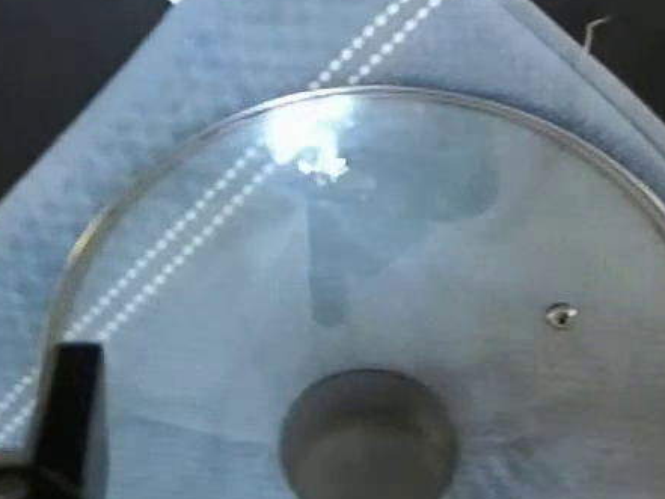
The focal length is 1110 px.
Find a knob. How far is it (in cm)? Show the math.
Position in the image: (368, 459)
Edge pixels: (279, 457), (457, 457)
Apparent size = 457 - 279 = 178 px
Real size ~ 6.8 cm
Distance from the camera = focal length * real size / apparent size = 1110 * 6.8 / 178 = 42.4 cm
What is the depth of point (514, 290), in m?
0.410
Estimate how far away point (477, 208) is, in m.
0.402
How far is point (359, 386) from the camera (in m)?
0.421
